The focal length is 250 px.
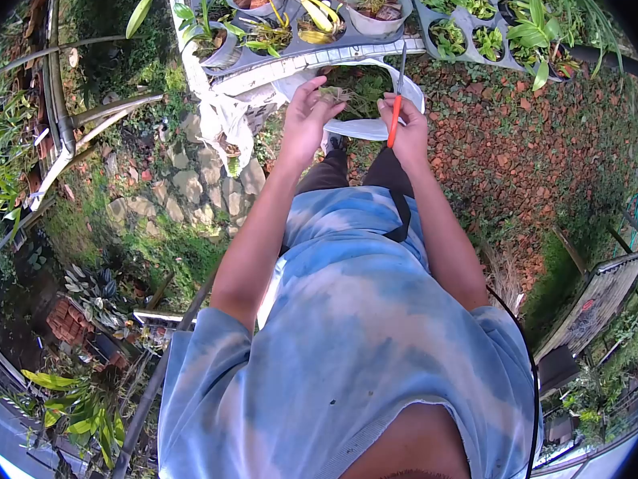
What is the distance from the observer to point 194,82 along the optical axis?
441 mm

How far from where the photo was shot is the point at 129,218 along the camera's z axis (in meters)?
1.51

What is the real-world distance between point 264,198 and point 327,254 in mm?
127

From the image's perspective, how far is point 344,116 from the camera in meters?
0.88

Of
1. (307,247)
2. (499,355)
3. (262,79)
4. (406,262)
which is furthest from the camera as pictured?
(262,79)

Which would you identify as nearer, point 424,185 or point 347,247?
point 347,247

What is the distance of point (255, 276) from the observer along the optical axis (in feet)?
1.17

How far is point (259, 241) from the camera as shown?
1.163ft

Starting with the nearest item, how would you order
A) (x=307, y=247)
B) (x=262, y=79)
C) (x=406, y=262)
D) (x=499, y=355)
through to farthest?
(x=499, y=355)
(x=406, y=262)
(x=307, y=247)
(x=262, y=79)

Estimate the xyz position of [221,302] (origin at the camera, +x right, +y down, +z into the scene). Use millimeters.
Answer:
(-147, 96, 346)

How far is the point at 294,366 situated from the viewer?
197 mm

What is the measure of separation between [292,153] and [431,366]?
0.32 meters

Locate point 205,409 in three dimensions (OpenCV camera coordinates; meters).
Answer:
(-0.099, 0.150, 0.163)

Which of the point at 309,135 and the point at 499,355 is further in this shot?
the point at 309,135

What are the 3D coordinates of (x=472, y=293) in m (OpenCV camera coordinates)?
(0.243, 0.083, 0.330)

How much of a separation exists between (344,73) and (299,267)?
2.627ft

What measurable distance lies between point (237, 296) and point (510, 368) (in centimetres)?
37.9

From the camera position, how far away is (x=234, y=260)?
0.35 m

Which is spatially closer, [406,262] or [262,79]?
[406,262]

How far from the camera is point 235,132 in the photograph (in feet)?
1.98

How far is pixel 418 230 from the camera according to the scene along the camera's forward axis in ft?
1.41

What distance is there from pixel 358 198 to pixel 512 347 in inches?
14.40

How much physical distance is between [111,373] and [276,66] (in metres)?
1.52
